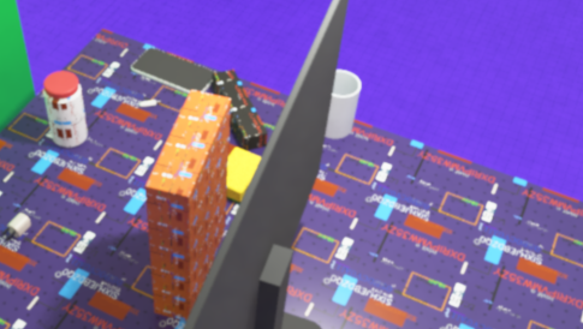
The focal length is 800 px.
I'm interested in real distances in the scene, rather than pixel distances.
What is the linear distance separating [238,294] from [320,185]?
1.992ft

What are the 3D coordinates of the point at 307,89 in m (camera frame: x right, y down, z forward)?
(0.017, -0.082, 0.885)

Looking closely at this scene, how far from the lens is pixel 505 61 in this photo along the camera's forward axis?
2.74 metres

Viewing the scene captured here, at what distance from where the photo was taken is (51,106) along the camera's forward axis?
133.6cm

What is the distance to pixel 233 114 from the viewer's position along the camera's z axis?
1454 millimetres

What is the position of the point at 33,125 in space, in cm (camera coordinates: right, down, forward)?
(-47.4, -7.2, 144.1)

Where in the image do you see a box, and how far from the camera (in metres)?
(241, 111), 1.462 metres

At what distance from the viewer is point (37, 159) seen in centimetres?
138.8

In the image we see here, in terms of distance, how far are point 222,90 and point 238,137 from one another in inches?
4.05

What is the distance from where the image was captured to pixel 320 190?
1.40 metres

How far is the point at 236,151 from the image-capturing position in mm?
1396

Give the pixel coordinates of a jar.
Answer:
[65,108]

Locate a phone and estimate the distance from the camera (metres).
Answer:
(173, 71), 1.559 metres

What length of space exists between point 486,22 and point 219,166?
6.460 feet

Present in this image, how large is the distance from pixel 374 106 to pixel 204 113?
1.51 metres

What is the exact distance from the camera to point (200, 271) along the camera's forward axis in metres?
1.18

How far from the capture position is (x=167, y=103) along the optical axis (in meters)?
1.51
